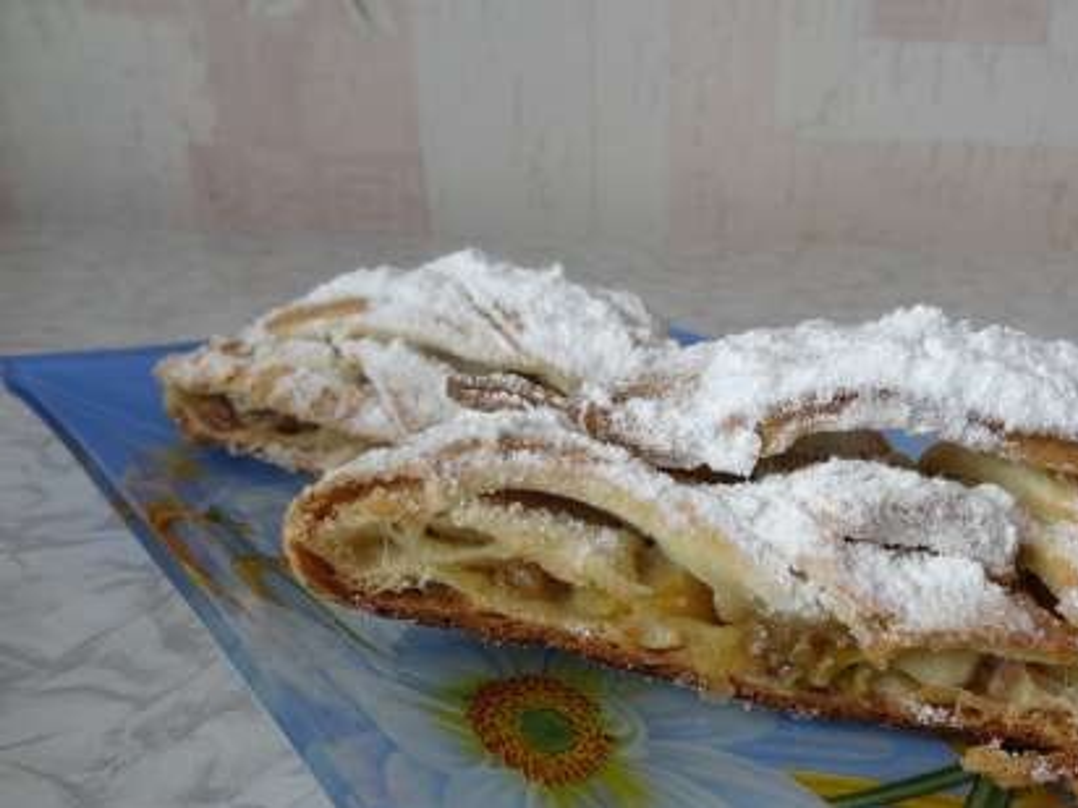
1. From this vantage point, how far off is the braided pastry at (393, 356)?
29 centimetres.
